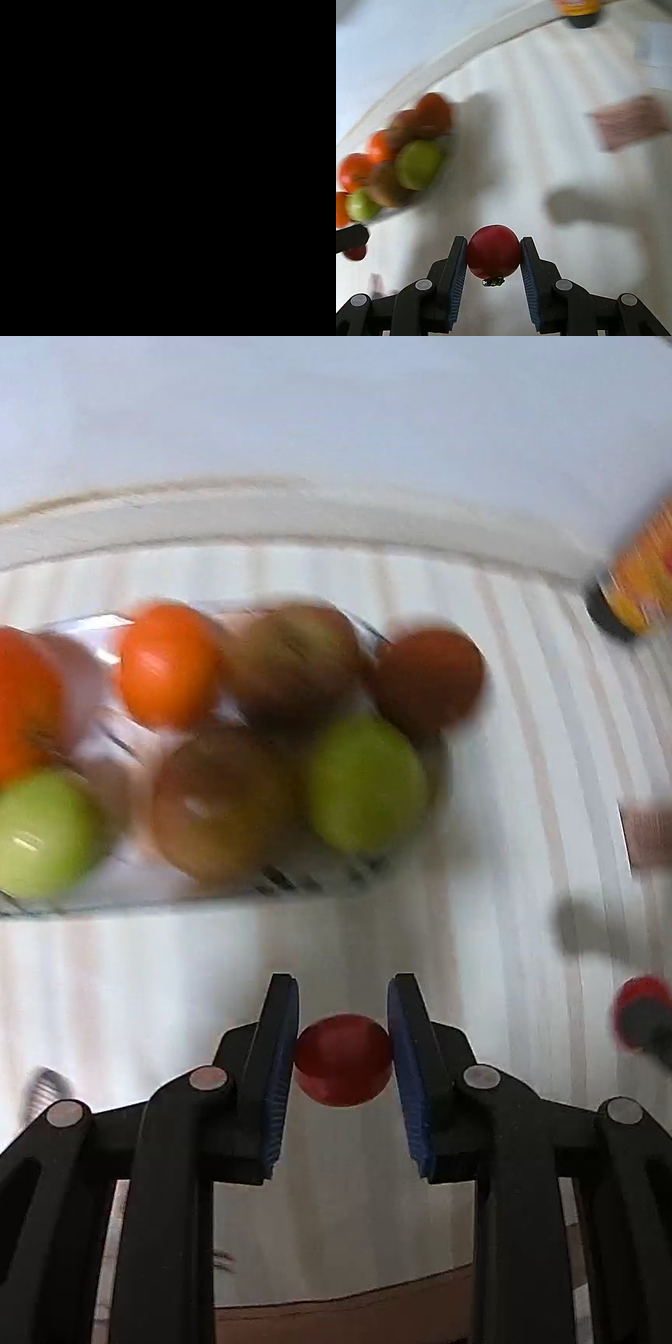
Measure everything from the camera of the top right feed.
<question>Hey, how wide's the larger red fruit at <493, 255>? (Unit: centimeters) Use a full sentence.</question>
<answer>The larger red fruit at <493, 255> has a width of 3.1 centimeters.</answer>
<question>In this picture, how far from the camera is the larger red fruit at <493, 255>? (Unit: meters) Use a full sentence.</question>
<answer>Along the camera's viewing axis, the larger red fruit at <493, 255> is 0.105 meters out.</answer>
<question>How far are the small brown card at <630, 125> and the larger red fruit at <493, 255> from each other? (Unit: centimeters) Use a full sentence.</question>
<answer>The 3D distance between the small brown card at <630, 125> and the larger red fruit at <493, 255> comes to 16.5 centimeters.</answer>
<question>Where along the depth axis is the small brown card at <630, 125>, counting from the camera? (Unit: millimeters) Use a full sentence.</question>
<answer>The small brown card at <630, 125> lies at roughly 165 millimeters from the camera.</answer>
